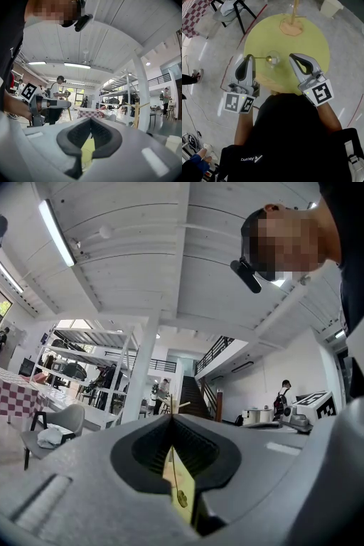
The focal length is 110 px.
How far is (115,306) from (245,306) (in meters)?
3.248

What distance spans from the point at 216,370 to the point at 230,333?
9.953 feet

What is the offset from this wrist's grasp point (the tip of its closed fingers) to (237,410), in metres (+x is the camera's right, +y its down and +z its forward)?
(2.747, 2.201, 4.642)

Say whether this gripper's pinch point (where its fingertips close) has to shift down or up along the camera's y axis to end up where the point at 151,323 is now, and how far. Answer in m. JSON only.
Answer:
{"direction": "up", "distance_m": 0.983}

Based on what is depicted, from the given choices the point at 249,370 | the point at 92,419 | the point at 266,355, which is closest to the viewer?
the point at 92,419

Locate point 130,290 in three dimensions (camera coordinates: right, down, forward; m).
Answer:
(-1.124, -1.650, 1.960)

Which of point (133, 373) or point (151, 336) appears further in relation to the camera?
point (151, 336)

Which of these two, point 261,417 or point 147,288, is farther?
point 261,417

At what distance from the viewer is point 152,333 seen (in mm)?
2162

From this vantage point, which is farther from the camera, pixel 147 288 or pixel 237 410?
pixel 237 410

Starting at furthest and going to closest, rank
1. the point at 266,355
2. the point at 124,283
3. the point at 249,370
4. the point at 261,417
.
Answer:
the point at 249,370, the point at 266,355, the point at 261,417, the point at 124,283

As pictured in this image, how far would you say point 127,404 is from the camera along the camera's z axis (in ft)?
5.138

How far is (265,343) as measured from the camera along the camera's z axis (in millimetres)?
3011

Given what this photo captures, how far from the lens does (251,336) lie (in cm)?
269.3

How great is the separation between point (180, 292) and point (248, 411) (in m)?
4.260

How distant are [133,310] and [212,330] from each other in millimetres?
2070

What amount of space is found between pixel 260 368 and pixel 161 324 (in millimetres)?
4114

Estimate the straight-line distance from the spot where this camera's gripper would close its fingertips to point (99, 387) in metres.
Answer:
1.561

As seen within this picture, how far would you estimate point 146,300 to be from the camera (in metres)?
2.218

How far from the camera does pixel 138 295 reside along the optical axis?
2082 mm

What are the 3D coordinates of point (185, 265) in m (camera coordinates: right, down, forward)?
(0.105, -1.682, 1.452)

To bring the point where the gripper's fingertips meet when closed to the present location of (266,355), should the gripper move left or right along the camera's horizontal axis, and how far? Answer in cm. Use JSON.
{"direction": "right", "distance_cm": 332.2}

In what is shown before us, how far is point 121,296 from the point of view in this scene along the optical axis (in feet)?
6.795

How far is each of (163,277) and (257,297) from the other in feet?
6.306

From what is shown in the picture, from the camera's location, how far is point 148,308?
2438mm

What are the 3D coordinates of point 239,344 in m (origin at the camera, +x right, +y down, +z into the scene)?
(1.879, -0.625, 3.265)

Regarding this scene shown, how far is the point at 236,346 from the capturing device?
11.371ft
